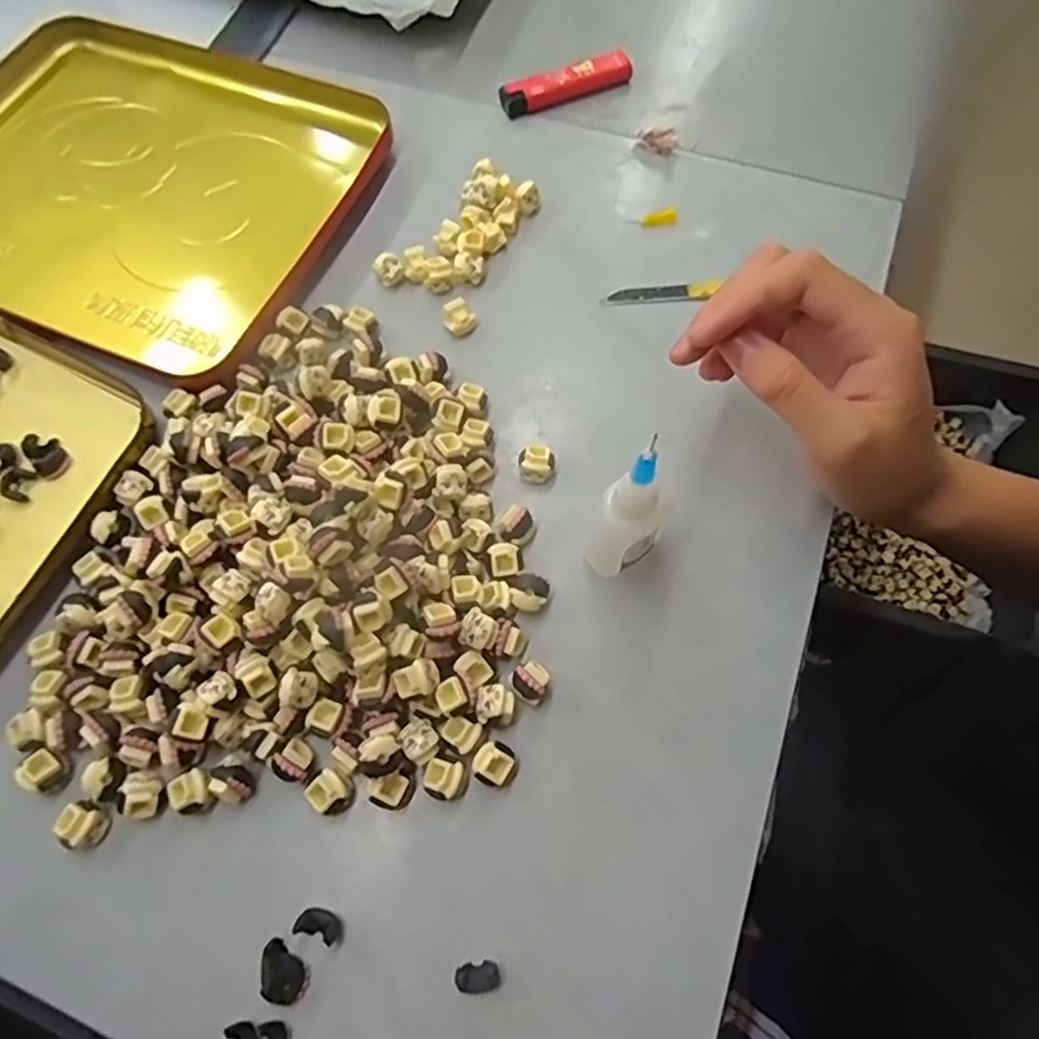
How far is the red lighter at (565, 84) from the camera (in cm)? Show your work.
Edge pixels: (500, 103), (632, 63)
Actual size ≈ 8.1 cm
Size in pixels = √((632 - 500)² + (103 - 63)²) = 138 px
Focal length ≈ 700 px
Depth = focal length × actual size / size in pixels = 700 × 8.1 / 138 = 41.1 cm
